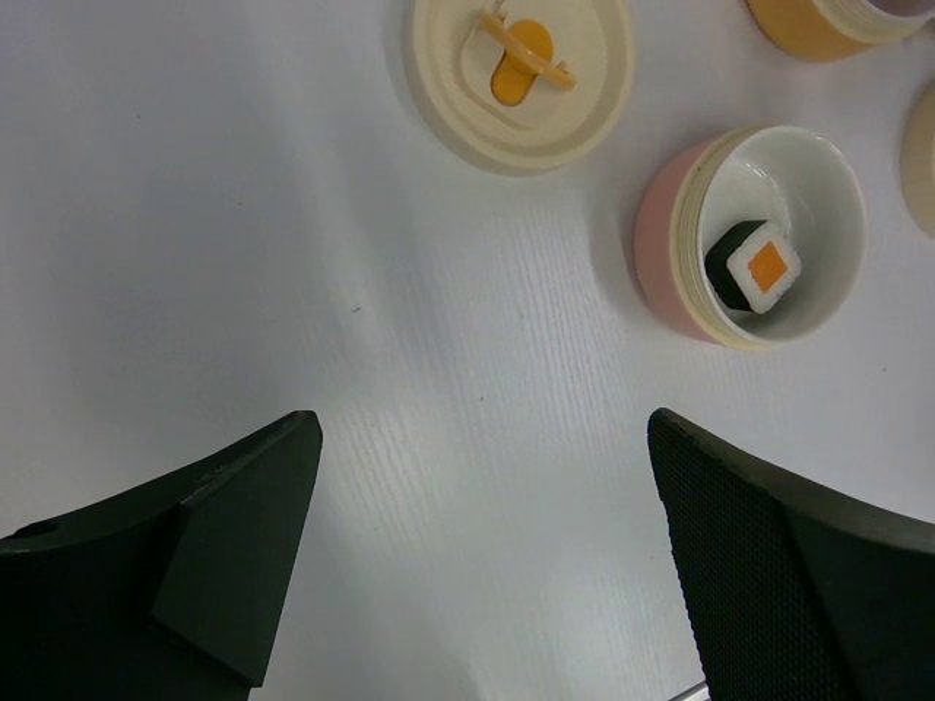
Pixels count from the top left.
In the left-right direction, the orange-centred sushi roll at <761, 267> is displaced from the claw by 6.0 inches to the right.
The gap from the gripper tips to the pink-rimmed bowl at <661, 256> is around 7.2 inches.
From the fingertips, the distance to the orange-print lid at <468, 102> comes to 7.2 inches.
